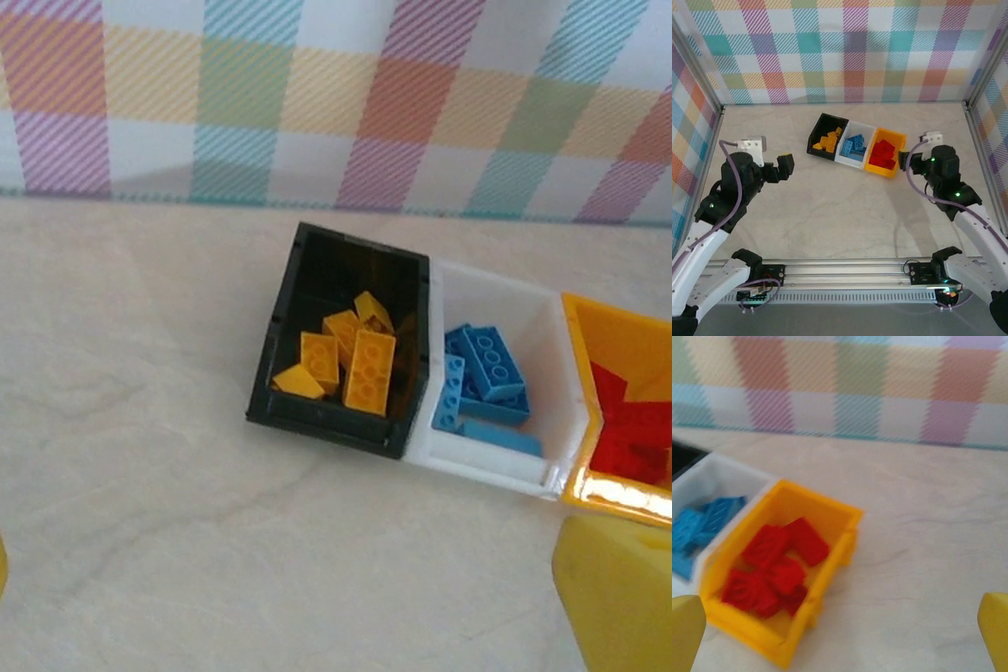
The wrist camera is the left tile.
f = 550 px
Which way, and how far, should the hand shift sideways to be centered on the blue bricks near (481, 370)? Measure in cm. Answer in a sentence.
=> To be in line with the blue bricks near (481, 370), the fingertips should slide 16.9cm right.
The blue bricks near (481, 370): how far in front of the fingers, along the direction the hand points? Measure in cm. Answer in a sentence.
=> In the pointing direction, the distance still to close between the jaws and the blue bricks near (481, 370) is 32.3cm.
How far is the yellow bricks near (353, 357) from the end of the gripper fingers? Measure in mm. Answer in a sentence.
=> From the end effector fingertips to the yellow bricks near (353, 357) it is 348mm.
